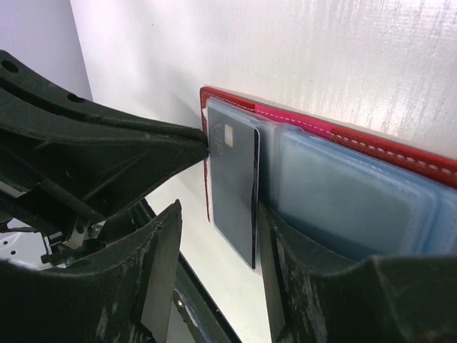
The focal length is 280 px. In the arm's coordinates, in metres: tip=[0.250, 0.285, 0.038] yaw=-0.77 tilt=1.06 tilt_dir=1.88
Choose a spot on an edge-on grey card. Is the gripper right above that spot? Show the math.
Edge-on grey card: pixel (233, 137)
Spot straight below the gripper: (242, 201)
Offset right in the image ~ -0.008 m
Offset up in the image ~ 0.035 m
Image right, in the arm's axes = (cos(yaw), sin(yaw)) = (cos(-0.77), sin(-0.77)) = (0.718, -0.696)
Image up, in the arm's axes = (-sin(yaw), cos(yaw)) = (0.696, 0.718)
Move = offset right * image right + offset up * image up = -0.008 * (0.718, -0.696) + 0.035 * (0.696, 0.718) = (0.019, 0.031) m
New position = tip + move = (0.250, 0.285) + (0.019, 0.031) = (0.269, 0.316) m
Length of the move = sqrt(0.019**2 + 0.031**2) = 0.036 m
Lined up (within 0.02 m)? 0.036 >= 0.02, so no
